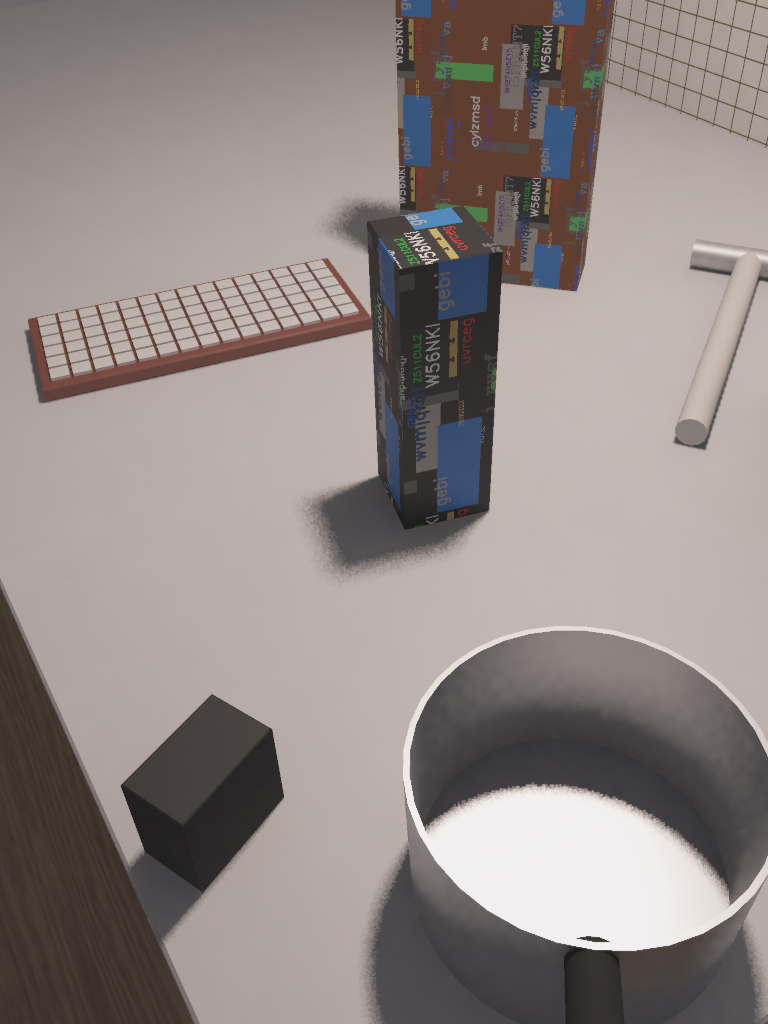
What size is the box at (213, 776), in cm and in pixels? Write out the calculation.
Actual size ≈ 9.3 cm
Endpoints: (149, 853), (260, 722)
Apparent size = √((260 − 149)² + (853 − 722)²) = 172 px
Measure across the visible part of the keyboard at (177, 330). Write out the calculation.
Actual size ≈ 29.8 cm
Endpoints: (36, 360), (354, 294)
Apparent size = √((354 − 36)² + (360 − 294)²) = 325 px
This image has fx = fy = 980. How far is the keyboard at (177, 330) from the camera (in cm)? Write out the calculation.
Distance = focal length × actual size / apparent size = 980 × 29.8 / 325 = 89.9 cm
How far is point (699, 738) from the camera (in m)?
0.51
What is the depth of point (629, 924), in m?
0.48
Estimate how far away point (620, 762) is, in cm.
55.4
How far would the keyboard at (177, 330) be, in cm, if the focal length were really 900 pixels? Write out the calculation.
Distance = focal length × actual size / apparent size = 900 × 29.8 / 325 = 82.5 cm
